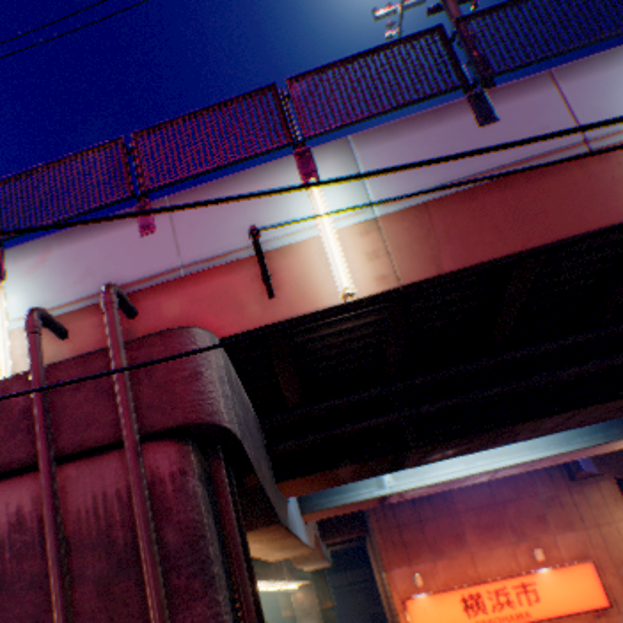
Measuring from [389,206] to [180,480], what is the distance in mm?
4743

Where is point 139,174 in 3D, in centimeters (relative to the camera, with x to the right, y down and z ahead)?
(-277, -212, 914)

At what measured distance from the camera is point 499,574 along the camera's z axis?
21.0 m

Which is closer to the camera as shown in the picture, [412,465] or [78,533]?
[78,533]

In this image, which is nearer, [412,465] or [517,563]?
[412,465]

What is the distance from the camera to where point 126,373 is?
6.59 meters

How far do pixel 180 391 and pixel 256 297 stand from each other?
6.49ft

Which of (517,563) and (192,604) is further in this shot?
(517,563)

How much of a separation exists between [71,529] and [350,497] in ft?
33.8

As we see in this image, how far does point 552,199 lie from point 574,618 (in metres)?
18.2

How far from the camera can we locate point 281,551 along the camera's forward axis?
14.5 m

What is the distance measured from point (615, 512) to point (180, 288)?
66.6 feet

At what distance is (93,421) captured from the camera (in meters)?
6.50

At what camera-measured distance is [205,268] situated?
8.29 metres

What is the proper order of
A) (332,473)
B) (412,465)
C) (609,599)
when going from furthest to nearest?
(609,599), (412,465), (332,473)

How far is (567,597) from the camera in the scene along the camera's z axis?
2045 cm

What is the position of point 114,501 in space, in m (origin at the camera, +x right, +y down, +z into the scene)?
(-2.31, 2.22, 6.13)

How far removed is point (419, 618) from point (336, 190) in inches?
701

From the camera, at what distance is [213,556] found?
19.7 ft

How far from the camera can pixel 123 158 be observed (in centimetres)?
910

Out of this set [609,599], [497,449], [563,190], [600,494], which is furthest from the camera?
[600,494]

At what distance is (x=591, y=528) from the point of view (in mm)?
21648

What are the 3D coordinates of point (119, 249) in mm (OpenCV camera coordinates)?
(-2937, -922, 8526)
